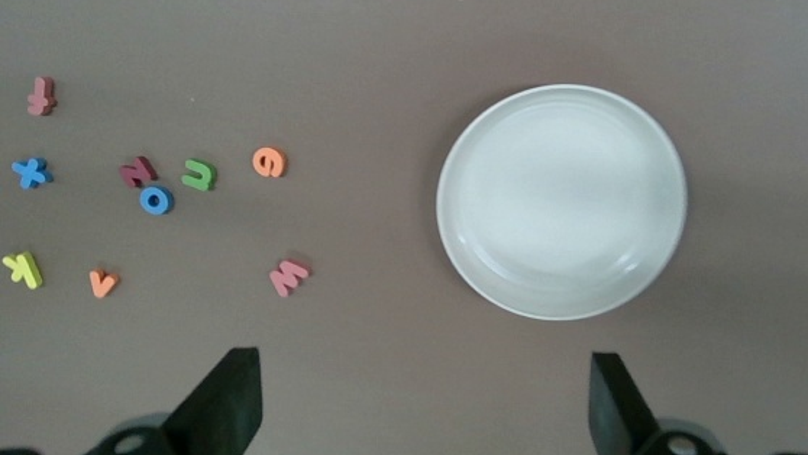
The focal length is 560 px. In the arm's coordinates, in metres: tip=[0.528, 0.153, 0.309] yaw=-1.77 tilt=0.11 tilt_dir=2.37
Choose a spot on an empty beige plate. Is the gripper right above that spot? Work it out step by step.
Empty beige plate: pixel (562, 202)
Going straight down, the gripper lands at: (471, 158)
Error right in the image ~ 0.076 m
Error up in the image ~ -0.039 m
Image right, in the arm's axes = (cos(yaw), sin(yaw)) = (cos(-1.77), sin(-1.77)) = (-0.198, -0.980)
Image up, in the arm's axes = (-sin(yaw), cos(yaw)) = (0.980, -0.198)
Move = error right * image right + error up * image up = 0.076 * (-0.198, -0.980) + (-0.039) * (0.980, -0.198) = (-0.053, -0.067) m
Goal = tip + move = (0.528, 0.153) + (-0.053, -0.067) = (0.475, 0.086) m
Distance to move = sqrt((-0.053)**2 + (-0.067)**2) = 0.085 m
Lined up (within 0.02 m)? 0.085 >= 0.02, so no
